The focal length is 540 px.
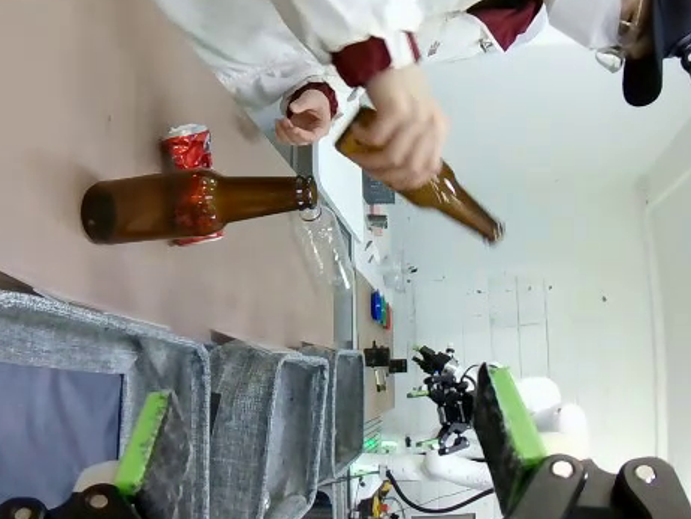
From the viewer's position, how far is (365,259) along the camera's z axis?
7.588ft

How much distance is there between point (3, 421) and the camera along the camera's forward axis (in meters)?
0.30

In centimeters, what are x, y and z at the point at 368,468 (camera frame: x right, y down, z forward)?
(10.3, 86.0, 212.0)

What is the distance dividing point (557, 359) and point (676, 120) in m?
1.78

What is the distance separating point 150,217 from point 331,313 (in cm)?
85.0

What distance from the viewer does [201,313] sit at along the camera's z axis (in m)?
0.61

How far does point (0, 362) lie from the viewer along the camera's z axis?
301 mm

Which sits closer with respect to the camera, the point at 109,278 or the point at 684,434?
the point at 109,278

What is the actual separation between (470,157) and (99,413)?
3281 mm

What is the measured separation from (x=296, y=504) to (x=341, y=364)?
45.1cm

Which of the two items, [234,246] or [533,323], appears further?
[533,323]

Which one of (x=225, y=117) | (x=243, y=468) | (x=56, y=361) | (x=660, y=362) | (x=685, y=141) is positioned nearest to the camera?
(x=56, y=361)

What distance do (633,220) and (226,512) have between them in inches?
148.14

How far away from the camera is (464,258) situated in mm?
3797

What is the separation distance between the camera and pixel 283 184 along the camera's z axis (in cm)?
39.2

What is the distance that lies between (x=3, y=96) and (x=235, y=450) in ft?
1.25

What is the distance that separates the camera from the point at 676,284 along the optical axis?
3048 millimetres

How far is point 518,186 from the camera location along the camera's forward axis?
3752 mm

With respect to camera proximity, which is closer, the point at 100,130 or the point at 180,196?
the point at 180,196

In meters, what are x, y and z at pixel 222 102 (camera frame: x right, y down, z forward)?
(-0.166, -0.213, 0.701)

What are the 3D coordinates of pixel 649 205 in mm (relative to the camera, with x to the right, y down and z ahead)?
(2150, -366, 3401)

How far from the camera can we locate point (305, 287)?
104.5 cm

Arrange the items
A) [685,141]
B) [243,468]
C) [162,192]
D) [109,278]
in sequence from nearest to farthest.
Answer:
[162,192], [109,278], [243,468], [685,141]
